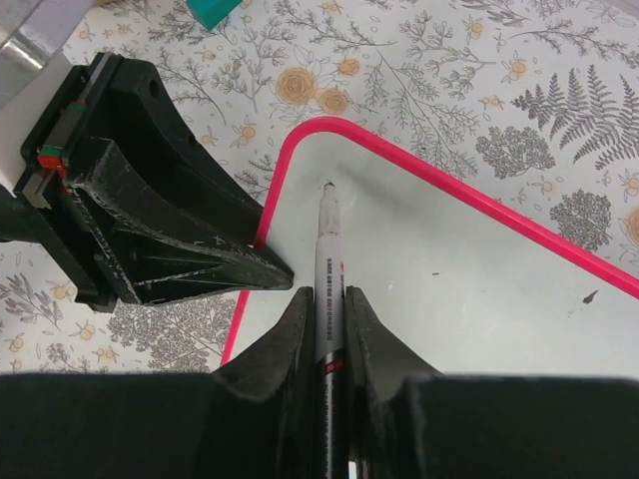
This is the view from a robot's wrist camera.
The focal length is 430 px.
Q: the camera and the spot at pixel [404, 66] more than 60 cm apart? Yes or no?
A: No.
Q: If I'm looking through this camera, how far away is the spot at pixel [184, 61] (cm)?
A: Approx. 44.2 cm.
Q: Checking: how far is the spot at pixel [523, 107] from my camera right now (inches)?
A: Approx. 16.2 in.
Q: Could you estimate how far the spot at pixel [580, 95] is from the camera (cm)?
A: Approx. 40.9 cm.
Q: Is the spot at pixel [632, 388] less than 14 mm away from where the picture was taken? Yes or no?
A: No.
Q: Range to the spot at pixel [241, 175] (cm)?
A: Approx. 42.1 cm.
